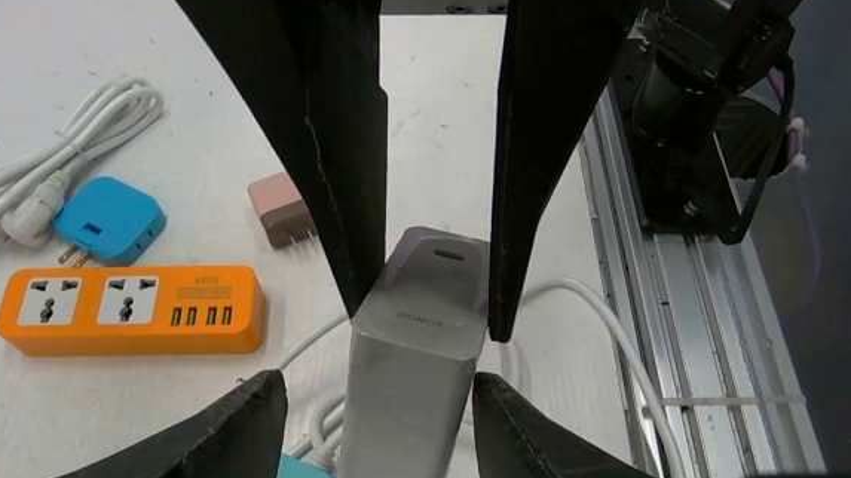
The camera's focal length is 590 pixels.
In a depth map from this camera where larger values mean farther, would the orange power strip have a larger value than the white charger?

yes

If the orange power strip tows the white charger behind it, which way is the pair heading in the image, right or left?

left

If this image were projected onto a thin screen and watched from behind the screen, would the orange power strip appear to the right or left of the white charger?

right

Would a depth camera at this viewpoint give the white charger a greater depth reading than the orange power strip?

no

